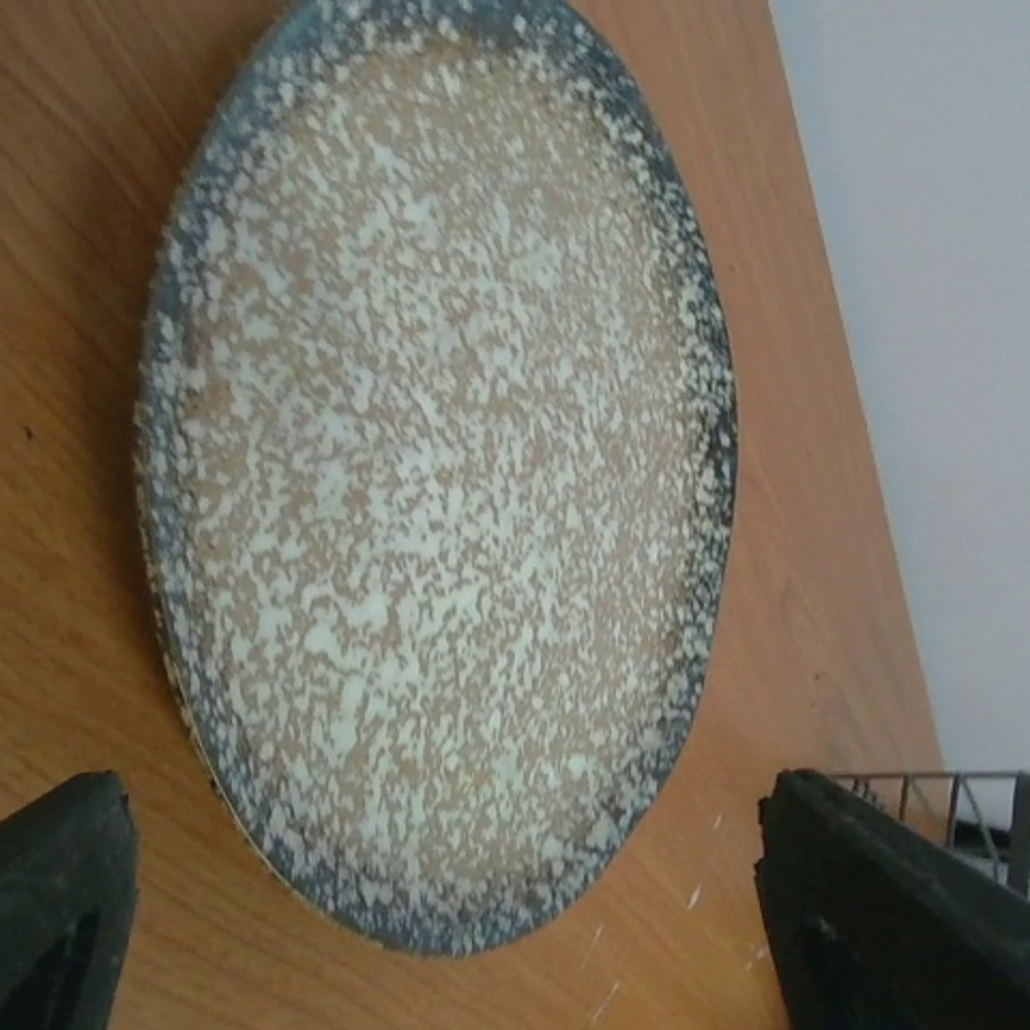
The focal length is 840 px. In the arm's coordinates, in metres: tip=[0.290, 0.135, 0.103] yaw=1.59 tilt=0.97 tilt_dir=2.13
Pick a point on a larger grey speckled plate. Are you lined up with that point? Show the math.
Larger grey speckled plate: pixel (410, 906)
Where the gripper would land if lowered straight down: (45, 708)
Offset right in the image ≈ 0.082 m
Offset up in the image ≈ -0.062 m
Image right, in the arm's axes = (cos(yaw), sin(yaw)) = (cos(1.59), sin(1.59)) = (-0.019, 1.000)
Image up, in the arm's axes = (-sin(yaw), cos(yaw)) = (-1.000, -0.019)
Move = offset right × image right + offset up × image up = 0.082 × (-0.019, 1.000) + (-0.062) × (-1.000, -0.019) = (0.060, 0.083) m
New position = tip + move = (0.290, 0.135) + (0.060, 0.083) = (0.350, 0.218) m
Distance to move = √(0.060² + 0.083²) = 0.102 m
Lined up (within 0.02 m)? 0.102 ≥ 0.02, so no
